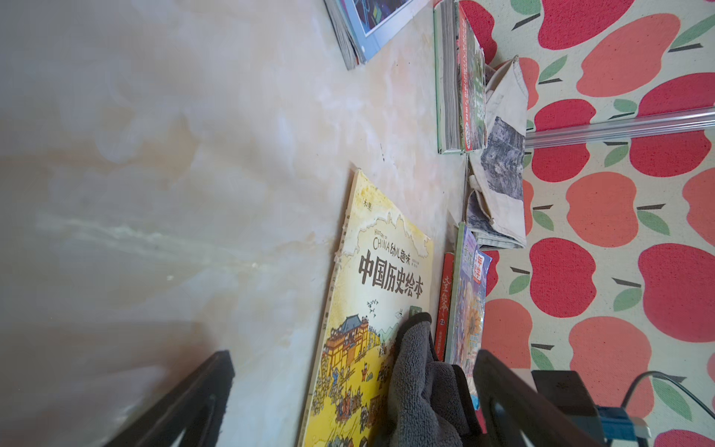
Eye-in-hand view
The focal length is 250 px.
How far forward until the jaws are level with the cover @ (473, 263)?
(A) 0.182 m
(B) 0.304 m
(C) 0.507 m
B
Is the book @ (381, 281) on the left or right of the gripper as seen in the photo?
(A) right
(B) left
A
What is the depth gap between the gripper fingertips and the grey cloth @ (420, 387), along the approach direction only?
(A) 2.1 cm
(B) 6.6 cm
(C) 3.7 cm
B
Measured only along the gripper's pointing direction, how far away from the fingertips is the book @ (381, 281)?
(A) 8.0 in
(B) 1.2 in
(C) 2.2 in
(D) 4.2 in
D
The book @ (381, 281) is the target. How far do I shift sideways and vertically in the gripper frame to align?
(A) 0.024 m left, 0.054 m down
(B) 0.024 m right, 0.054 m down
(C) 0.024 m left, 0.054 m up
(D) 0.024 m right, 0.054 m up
B
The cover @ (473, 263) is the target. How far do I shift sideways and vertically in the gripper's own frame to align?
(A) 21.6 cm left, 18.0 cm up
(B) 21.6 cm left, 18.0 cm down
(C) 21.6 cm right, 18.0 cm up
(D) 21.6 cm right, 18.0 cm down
D
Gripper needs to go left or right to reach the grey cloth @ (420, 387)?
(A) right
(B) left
A
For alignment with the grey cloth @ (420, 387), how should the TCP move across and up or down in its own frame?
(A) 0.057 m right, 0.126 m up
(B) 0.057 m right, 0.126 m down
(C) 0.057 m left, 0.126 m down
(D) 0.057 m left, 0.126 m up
B
